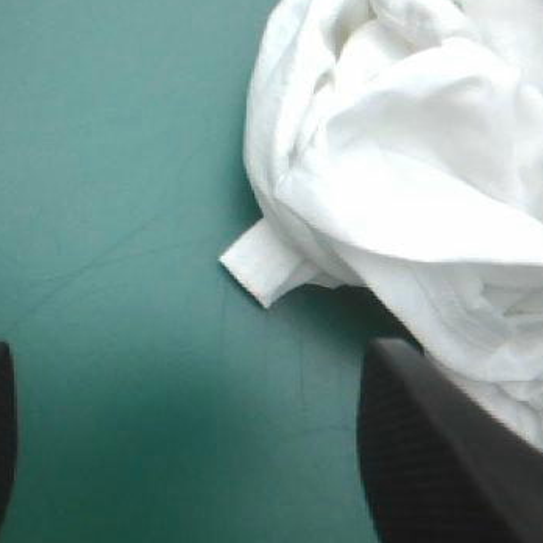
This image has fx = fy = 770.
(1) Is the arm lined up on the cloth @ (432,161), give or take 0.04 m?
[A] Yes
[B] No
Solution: [B] No
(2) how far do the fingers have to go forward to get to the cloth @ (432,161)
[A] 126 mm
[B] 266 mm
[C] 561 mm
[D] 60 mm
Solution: [A] 126 mm
